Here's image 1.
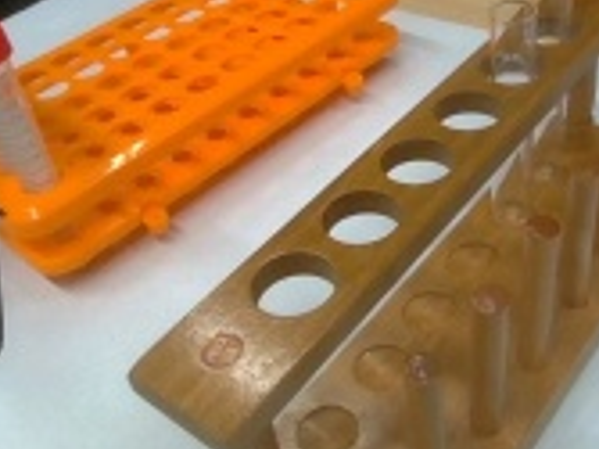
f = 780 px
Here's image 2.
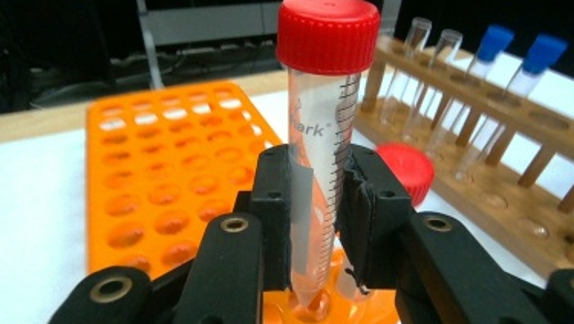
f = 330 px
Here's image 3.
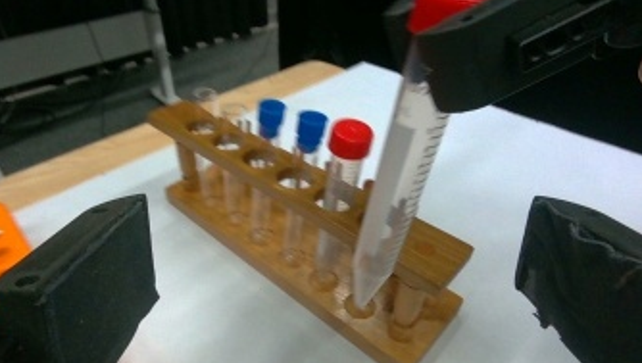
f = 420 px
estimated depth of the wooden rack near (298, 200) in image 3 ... 23.2 cm
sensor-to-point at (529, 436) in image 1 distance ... 24.5 cm
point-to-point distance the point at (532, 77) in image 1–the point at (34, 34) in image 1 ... 41.2 cm
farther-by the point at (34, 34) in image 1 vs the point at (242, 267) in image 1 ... 34.6 cm
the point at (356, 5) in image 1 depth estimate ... 40.6 cm
